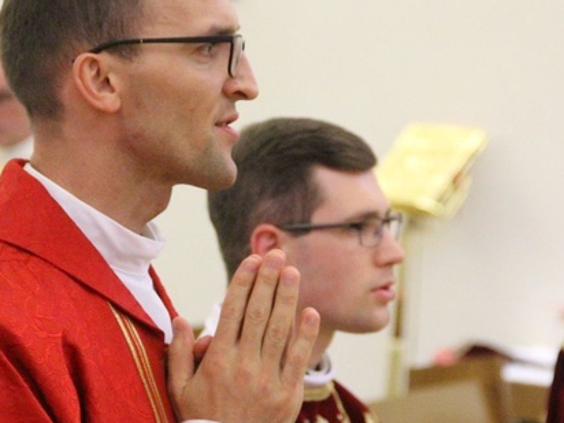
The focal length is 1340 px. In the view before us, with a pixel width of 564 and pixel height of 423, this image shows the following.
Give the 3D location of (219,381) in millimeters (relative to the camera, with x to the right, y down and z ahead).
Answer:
(-107, 292, 2297)

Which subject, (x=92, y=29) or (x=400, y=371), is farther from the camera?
(x=400, y=371)

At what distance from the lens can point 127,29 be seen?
241 centimetres

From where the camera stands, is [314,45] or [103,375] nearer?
[103,375]

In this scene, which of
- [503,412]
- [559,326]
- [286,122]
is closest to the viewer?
[286,122]

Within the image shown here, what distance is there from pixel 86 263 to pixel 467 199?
20.6 ft

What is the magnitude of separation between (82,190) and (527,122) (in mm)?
6152

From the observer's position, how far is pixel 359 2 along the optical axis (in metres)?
8.63

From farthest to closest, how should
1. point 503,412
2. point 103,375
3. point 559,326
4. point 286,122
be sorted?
point 559,326 → point 503,412 → point 286,122 → point 103,375

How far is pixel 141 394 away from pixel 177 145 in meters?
0.45

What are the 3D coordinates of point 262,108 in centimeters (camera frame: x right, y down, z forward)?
(-12, -64, 836)

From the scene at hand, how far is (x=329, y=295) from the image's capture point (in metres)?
3.17

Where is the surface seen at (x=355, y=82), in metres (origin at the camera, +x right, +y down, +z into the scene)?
(0.47, -0.83, 8.62)

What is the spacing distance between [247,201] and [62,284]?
3.37 ft

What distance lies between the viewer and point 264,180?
3261mm

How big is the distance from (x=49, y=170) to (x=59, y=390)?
18.9 inches

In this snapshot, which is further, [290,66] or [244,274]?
[290,66]

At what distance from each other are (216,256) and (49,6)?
4.56m

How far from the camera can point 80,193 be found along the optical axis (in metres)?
2.41

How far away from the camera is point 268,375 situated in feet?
7.58

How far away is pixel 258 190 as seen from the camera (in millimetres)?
3264

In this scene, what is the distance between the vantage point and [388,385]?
815cm

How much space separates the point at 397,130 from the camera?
8.57 metres
